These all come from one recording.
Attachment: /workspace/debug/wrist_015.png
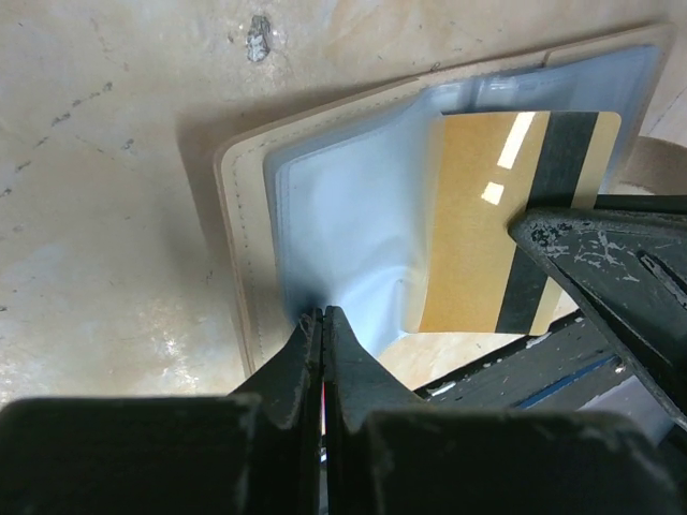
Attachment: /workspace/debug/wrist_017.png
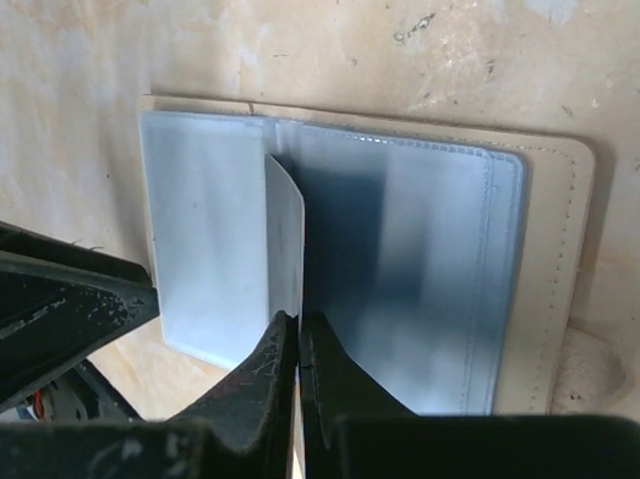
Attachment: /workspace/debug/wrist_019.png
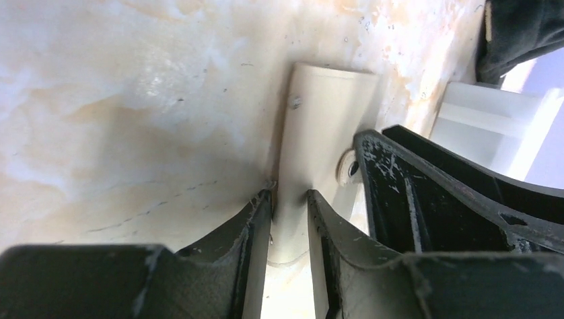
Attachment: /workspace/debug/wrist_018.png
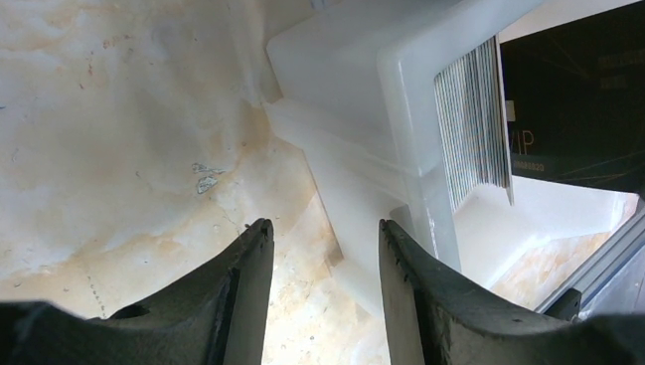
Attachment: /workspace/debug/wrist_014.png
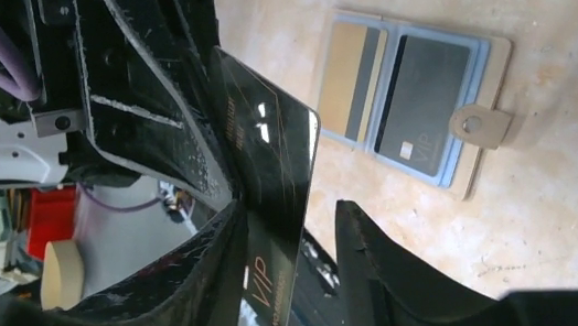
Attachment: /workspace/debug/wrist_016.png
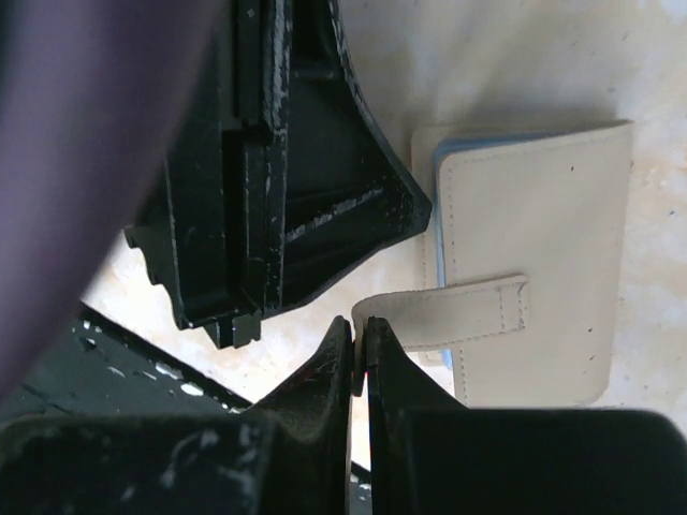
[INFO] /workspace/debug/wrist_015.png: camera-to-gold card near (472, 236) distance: 152 mm
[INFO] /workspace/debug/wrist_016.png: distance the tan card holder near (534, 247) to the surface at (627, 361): 75 mm
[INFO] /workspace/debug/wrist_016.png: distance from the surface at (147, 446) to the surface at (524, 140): 157 mm
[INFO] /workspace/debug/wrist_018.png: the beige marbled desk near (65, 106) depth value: 123 mm
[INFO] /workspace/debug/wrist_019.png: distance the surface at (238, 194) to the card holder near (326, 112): 60 mm
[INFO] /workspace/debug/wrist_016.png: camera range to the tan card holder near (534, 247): 168 mm
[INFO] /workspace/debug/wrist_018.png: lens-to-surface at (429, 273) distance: 96 mm
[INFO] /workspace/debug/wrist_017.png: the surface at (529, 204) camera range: 117 mm
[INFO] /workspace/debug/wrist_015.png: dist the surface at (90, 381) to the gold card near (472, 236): 122 mm
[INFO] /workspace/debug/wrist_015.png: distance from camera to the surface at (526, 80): 136 mm
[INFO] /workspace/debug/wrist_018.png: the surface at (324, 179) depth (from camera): 171 mm
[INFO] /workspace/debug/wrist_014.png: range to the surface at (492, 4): 280 mm
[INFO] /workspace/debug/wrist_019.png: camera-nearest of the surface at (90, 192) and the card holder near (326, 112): the surface at (90, 192)
